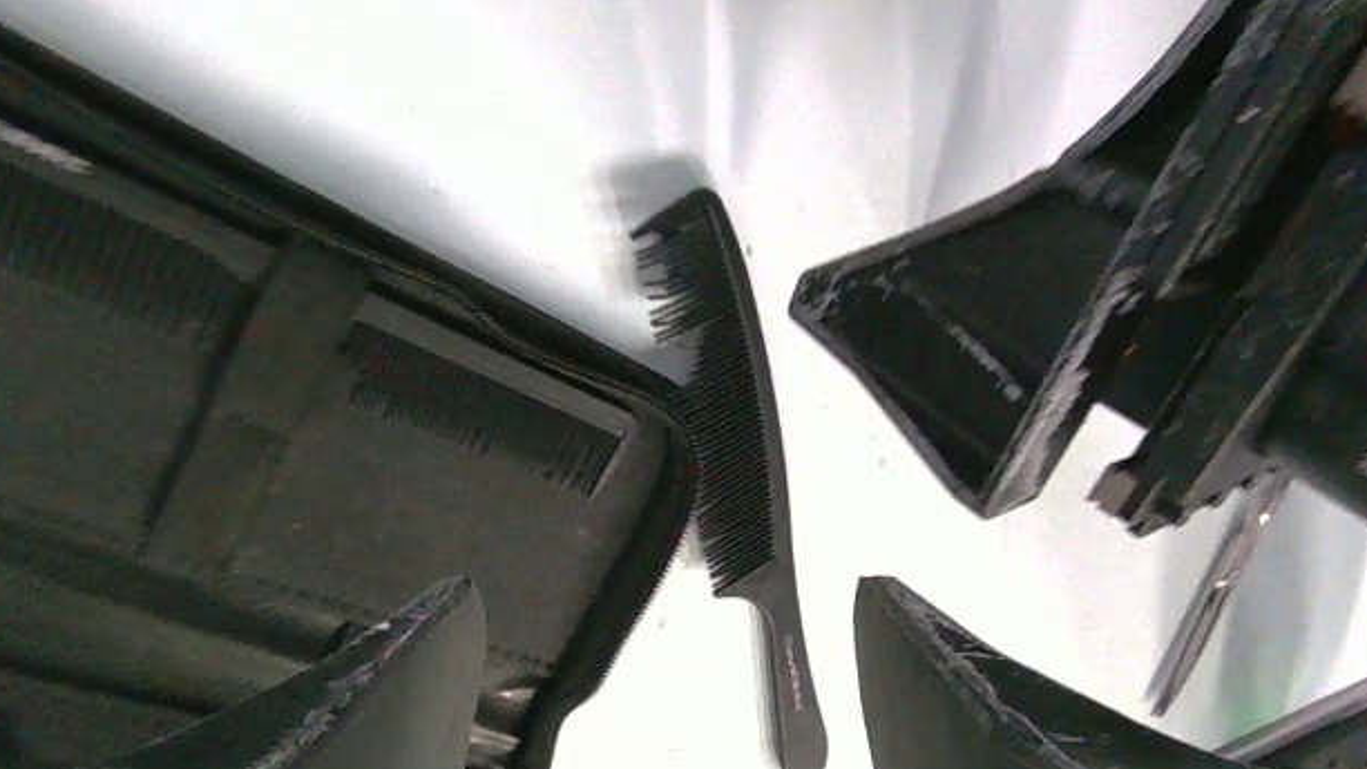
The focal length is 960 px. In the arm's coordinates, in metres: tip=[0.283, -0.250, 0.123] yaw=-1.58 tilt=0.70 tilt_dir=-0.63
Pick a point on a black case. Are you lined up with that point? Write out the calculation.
Black case: at (137, 419)
Going straight down, the gripper lands at: (481, 440)
Error right in the picture ≈ -0.075 m
Error up in the picture ≈ 0.015 m
Picture right, in the arm's axes = (cos(yaw), sin(yaw)) = (cos(-1.58), sin(-1.58)) = (-0.009, -1.000)
Picture up, in the arm's axes = (-sin(yaw), cos(yaw)) = (1.000, -0.009)
Move = error right × picture right + error up × picture up = -0.075 × (-0.009, -1.000) + 0.015 × (1.000, -0.009) = (0.016, 0.075) m
Target = tip + move = (0.283, -0.250) + (0.016, 0.075) = (0.299, -0.175) m
Distance to move = √(0.016² + 0.075²) = 0.077 m
Lined up (within 0.02 m)? 0.077 ≥ 0.02, so no
